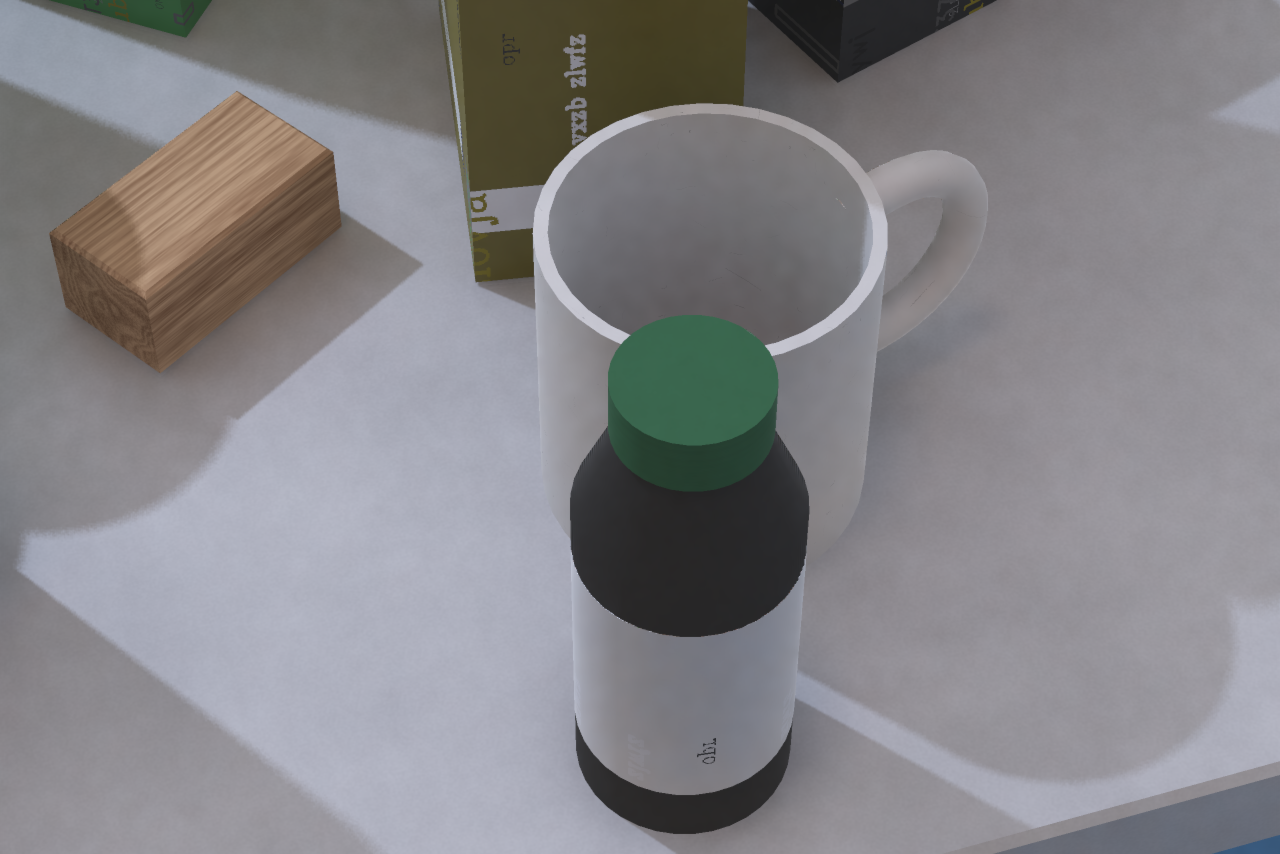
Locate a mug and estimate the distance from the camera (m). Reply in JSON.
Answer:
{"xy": [743, 259], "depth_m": 0.639}

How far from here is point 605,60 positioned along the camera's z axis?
24.71 inches

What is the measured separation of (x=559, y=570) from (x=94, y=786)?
10.9 cm

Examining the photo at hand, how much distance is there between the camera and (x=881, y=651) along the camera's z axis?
2.009 ft

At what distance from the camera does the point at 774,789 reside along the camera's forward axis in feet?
1.934

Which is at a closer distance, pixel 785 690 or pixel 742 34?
pixel 785 690

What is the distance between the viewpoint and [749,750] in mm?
567

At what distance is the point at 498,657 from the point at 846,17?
0.630ft

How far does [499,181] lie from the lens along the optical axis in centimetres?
65.2

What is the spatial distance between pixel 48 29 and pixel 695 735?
0.941ft

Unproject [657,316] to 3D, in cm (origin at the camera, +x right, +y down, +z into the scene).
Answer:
(0.4, -2.5, 65.3)

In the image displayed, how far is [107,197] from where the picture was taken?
657 millimetres

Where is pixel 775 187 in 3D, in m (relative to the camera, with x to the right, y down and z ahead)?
(0.029, -0.051, 0.618)

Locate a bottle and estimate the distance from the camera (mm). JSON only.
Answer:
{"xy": [687, 581], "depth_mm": 520}

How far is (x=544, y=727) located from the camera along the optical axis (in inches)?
23.62

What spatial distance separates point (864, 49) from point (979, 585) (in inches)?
6.28

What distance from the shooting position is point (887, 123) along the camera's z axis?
0.712 m

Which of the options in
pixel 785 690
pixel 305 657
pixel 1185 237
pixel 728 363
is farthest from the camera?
pixel 1185 237

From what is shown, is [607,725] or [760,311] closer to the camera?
[607,725]
